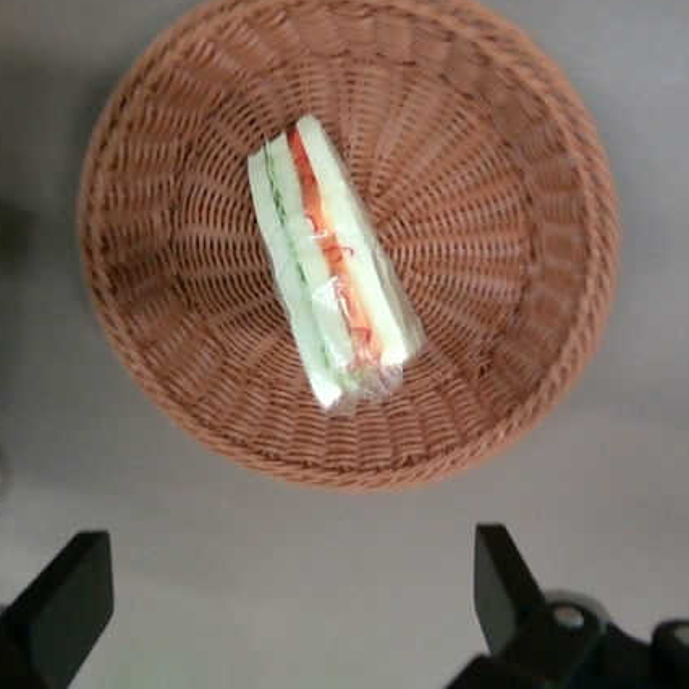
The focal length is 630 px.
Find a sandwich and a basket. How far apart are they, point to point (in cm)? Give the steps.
Sandwich: pixel (329, 277), depth ≈ 29.1 cm
Basket: pixel (539, 156), depth ≈ 33.8 cm
Offset in the image plane ≈ 12.9 cm
Depth offset = 33.8 − 29.1 = 4.7 cm
Total distance = √(offset in the image plane² + depth offset²) = √(12.9² + 4.7²) = 13.7 cm
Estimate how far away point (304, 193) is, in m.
0.313
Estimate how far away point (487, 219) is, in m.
0.373
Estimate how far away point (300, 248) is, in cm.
30.1
